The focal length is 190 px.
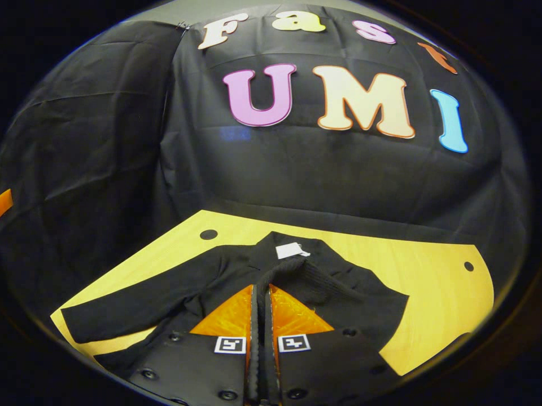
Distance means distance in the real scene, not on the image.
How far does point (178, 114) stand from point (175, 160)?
0.276 meters

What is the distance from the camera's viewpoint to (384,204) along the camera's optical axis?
0.633 meters

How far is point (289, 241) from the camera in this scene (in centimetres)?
46.2

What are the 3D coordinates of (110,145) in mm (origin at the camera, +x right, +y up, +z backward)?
(-676, 310, -538)

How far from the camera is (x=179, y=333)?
5.9cm

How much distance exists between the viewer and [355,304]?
24.4 centimetres

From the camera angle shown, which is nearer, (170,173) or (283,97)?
(283,97)

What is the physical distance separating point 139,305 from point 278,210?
0.643 metres

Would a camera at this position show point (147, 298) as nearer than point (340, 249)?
Yes

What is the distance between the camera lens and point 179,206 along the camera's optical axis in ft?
3.087

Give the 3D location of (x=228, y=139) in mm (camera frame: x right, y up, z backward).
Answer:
(-171, 309, -734)

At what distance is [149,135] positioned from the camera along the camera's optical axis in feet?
2.340

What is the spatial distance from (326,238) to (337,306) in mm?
260

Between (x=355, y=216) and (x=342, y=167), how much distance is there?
0.731ft

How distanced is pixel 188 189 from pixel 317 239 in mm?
707

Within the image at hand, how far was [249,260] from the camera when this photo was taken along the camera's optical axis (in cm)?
38.3

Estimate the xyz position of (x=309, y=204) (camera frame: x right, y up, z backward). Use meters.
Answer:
(0.152, -0.003, -0.732)

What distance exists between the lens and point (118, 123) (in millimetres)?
526

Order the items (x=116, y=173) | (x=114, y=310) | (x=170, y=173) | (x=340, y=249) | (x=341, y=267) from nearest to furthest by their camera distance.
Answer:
(x=114, y=310) → (x=341, y=267) → (x=340, y=249) → (x=116, y=173) → (x=170, y=173)

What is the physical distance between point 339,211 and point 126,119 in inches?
40.29

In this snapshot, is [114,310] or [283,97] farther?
[283,97]

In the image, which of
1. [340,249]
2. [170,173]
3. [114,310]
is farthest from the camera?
[170,173]

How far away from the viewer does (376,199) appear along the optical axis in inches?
25.17
